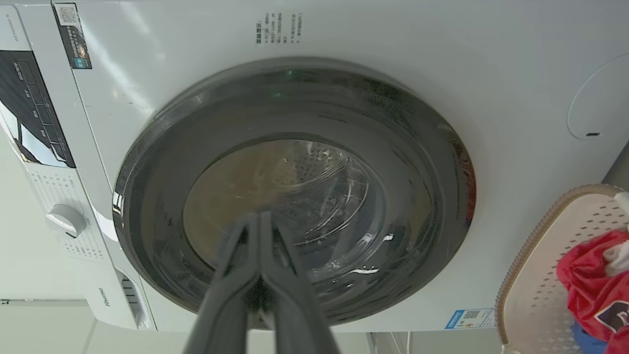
The distance from the camera to pixel (191,54) comes out to 37 centimeters.
The distance from the camera to pixel (440,270) comes out to 57 centimeters.
Pixel (141,39) is at a depth of 35 centimeters.
